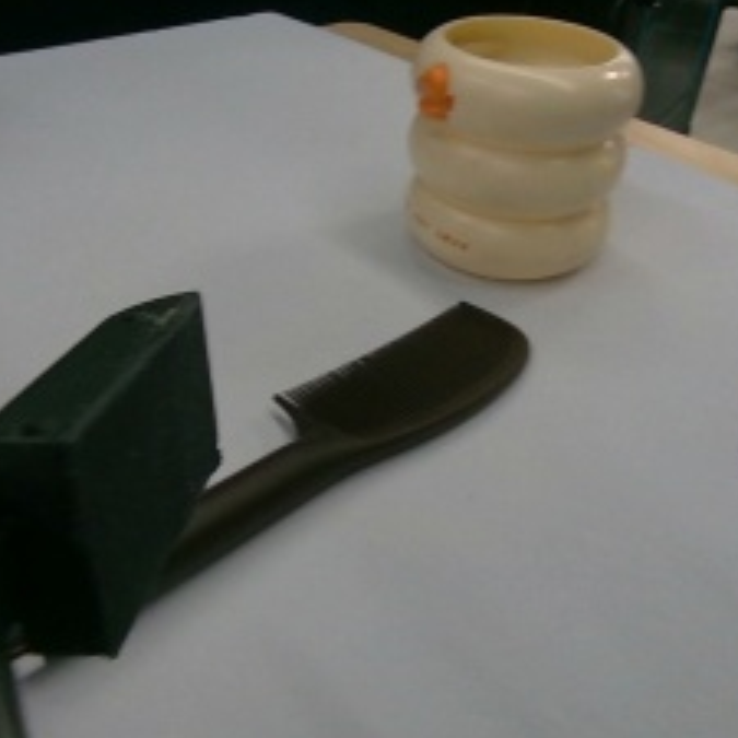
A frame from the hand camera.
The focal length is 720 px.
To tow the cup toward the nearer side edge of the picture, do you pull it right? yes
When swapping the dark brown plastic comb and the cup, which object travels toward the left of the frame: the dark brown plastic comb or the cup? the cup
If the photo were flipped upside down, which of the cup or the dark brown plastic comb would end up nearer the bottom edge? the cup
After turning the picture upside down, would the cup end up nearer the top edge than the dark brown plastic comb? no
